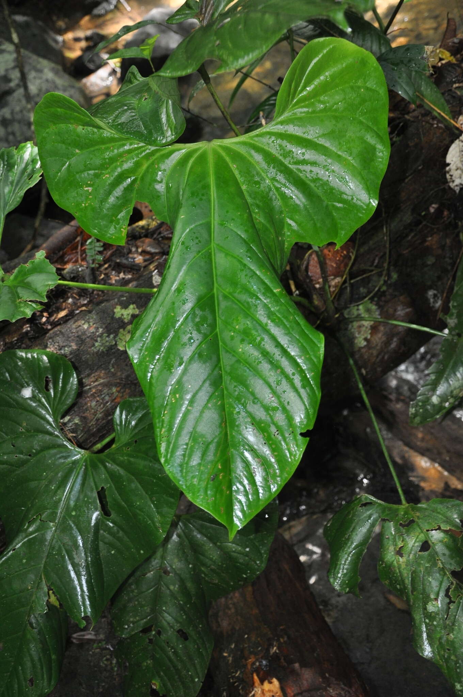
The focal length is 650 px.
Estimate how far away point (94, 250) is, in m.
0.73
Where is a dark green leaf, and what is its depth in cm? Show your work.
Position in the image: (234, 265)
Endpoints: (206, 509), (311, 42)
Size in pixels = √((311 − 206)² + (509 − 42)²) = 479 px
True size ≈ 34.3 cm
Depth = focal length × true size ÷ size in pixels = 650 × 34.3 ÷ 479 = 46.5 cm
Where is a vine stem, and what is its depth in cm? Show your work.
Position in the image: (373, 422)
Endpoints: (337, 337), (406, 504)
Size in pixels = √((406 − 337)² + (504 − 337)²) = 181 px
True size ≈ 18.2 cm
Depth = focal length × true size ÷ size in pixels = 650 × 18.2 ÷ 181 = 65.4 cm
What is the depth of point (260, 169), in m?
0.50
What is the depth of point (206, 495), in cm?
43.3
